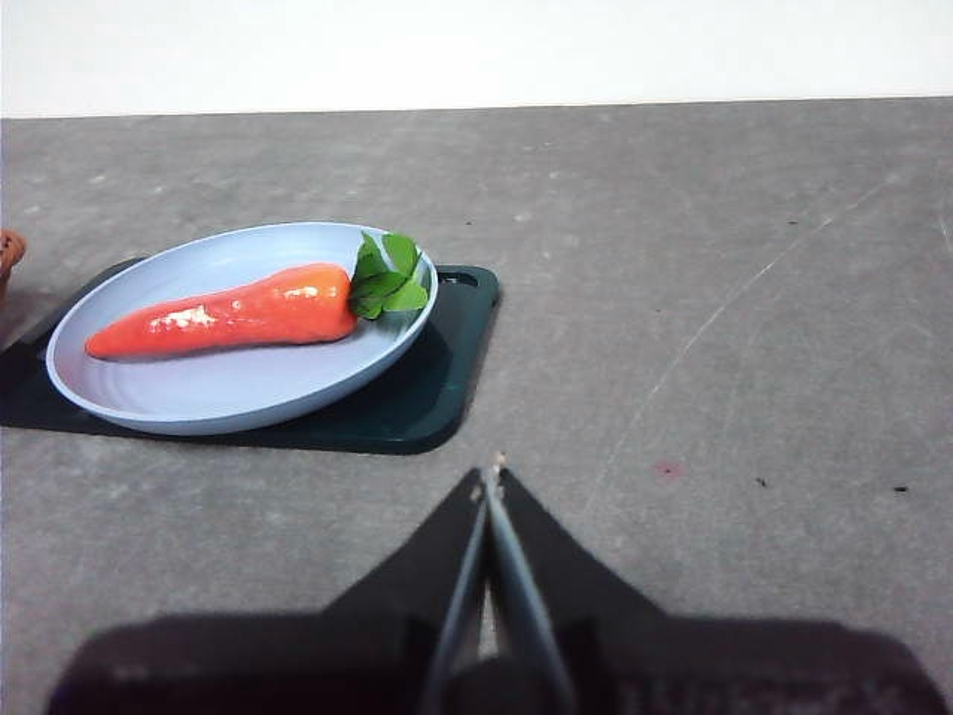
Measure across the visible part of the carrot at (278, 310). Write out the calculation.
True size: about 14.9 cm
Edge pixels: (140, 357), (415, 265)
Apparent size = sqrt((415 - 140)^2 + (357 - 265)^2) = 290 px
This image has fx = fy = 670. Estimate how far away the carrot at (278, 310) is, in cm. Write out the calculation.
Depth = focal length * true size / apparent size = 670 * 14.9 / 290 = 34.4 cm
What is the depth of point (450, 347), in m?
0.356
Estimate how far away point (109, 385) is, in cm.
33.7
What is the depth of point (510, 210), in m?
0.506
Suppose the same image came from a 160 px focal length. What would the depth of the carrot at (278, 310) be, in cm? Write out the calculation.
Depth = focal length * true size / apparent size = 160 * 14.9 / 290 = 8.2 cm
